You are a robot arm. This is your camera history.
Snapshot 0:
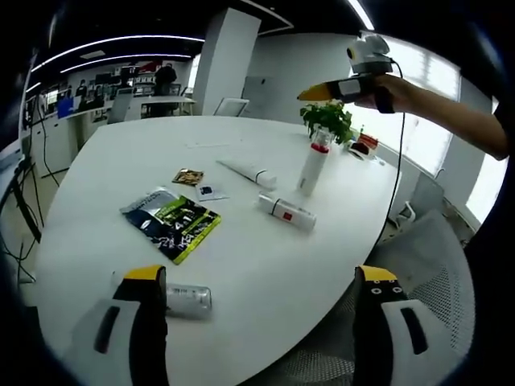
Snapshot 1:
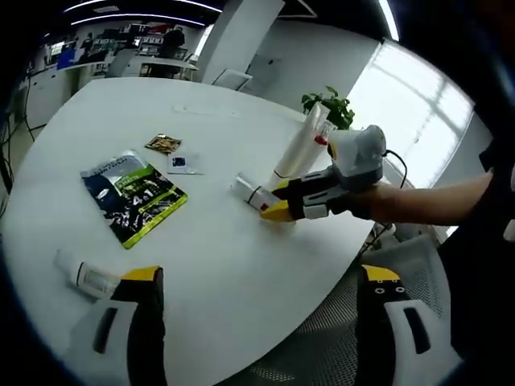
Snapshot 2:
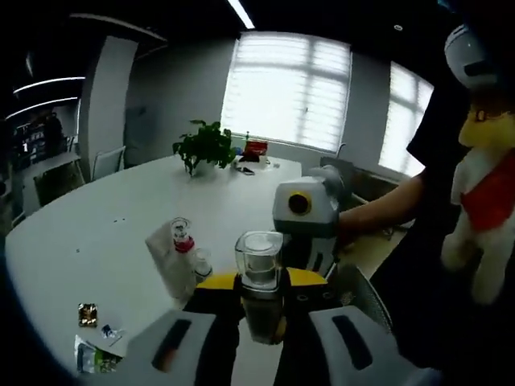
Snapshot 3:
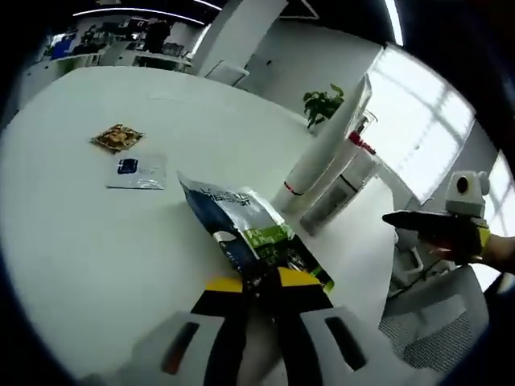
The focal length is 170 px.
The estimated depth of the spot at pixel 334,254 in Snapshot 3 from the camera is 201 millimeters.
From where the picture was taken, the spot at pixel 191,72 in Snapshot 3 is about 2115 millimeters away.
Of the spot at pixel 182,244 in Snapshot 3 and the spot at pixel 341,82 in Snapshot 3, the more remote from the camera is the spot at pixel 341,82 in Snapshot 3.
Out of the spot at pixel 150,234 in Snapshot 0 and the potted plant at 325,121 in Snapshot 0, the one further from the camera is the potted plant at 325,121 in Snapshot 0.
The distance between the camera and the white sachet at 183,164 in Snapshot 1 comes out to 280 millimeters.
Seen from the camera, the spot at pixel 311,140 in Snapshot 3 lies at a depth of 709 millimeters.
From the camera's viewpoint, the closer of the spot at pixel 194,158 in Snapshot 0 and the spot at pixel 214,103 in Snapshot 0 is the spot at pixel 194,158 in Snapshot 0.
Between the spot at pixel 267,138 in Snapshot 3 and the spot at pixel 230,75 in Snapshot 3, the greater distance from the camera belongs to the spot at pixel 230,75 in Snapshot 3.
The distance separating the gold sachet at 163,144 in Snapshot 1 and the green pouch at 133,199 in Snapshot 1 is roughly 156 millimeters.
